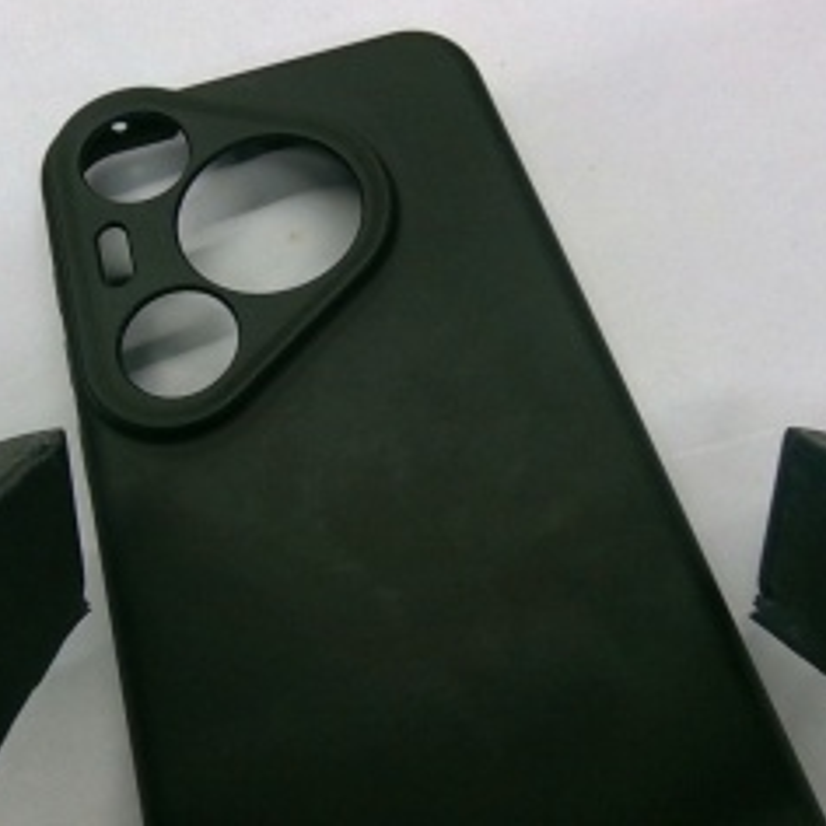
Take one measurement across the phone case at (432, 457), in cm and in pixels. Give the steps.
Physical span ≈ 8.1 cm
Opposite edges: (97, 513), (643, 423)
Apparent span = √((643 - 97)² + (513 - 423)²) = 553 px
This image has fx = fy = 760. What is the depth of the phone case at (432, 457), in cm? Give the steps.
Distance from the camera = focal length · physical span / apparent span = 760 · 8.1 / 553 = 11.1 cm
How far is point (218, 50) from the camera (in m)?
0.15
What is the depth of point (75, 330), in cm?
11.8
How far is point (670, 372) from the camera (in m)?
0.12
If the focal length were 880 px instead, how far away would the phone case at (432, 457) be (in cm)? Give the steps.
Distance from the camera = focal length · physical span / apparent span = 880 · 8.1 / 553 = 12.9 cm
